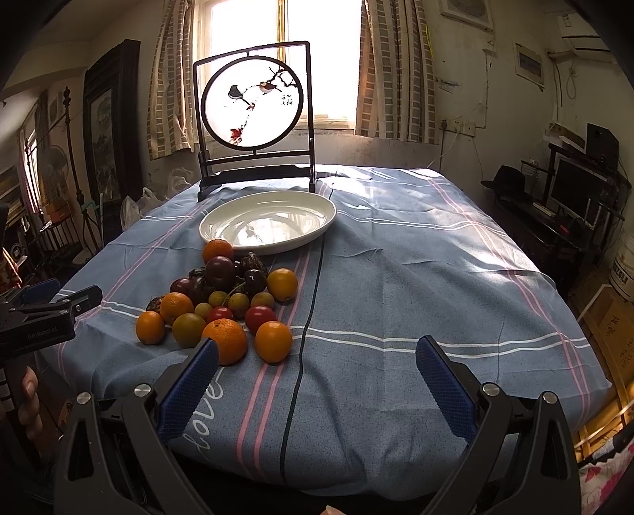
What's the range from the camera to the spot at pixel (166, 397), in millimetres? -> ~62 millimetres
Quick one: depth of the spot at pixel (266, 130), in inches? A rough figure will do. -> ~24 inches
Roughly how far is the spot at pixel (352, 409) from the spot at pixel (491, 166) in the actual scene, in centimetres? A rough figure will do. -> ~159 centimetres
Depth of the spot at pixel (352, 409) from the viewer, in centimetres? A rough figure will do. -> ~16 centimetres
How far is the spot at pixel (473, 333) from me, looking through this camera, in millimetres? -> ~227 millimetres
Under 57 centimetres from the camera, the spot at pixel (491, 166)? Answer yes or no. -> No
